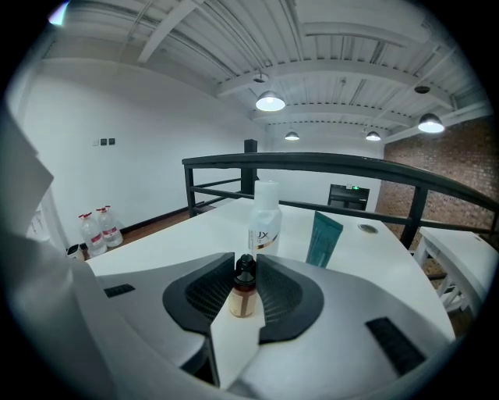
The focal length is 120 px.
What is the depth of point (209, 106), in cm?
231.0
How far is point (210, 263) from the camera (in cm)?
7.9
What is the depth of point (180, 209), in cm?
222.6
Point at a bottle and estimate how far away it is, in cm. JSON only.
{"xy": [266, 216], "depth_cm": 12.4}
